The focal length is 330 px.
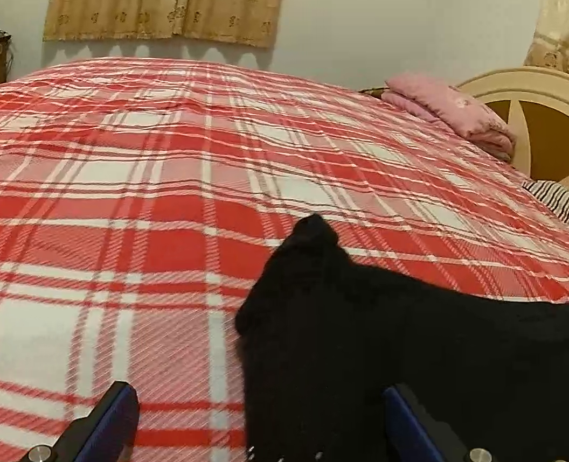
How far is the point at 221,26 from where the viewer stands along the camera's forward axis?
1773mm

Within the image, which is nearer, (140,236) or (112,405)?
(112,405)

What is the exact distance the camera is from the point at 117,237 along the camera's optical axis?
16.7 cm

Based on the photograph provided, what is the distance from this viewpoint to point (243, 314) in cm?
13.4

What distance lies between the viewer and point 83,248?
152 mm

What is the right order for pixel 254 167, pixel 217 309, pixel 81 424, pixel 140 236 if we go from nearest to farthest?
pixel 81 424, pixel 217 309, pixel 140 236, pixel 254 167

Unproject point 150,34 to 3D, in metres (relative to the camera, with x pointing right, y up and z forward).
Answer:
(-0.776, 1.268, 1.676)

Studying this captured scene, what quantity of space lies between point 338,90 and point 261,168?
108.3cm

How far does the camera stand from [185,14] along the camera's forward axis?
5.474ft

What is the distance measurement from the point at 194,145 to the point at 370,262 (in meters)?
0.198

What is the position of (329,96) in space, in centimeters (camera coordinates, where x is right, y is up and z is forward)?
(14.0, 41.7, 95.3)

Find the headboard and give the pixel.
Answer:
(567,127)

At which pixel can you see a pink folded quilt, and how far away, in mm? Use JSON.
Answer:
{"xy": [454, 111], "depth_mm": 1100}

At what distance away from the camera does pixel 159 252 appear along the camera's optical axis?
0.165m

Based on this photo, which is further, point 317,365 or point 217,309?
point 217,309

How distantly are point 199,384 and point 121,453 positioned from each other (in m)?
0.040

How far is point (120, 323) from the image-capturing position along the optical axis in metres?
0.123

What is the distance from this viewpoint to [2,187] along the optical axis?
0.596 ft

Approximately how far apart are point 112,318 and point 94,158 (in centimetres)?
18.1
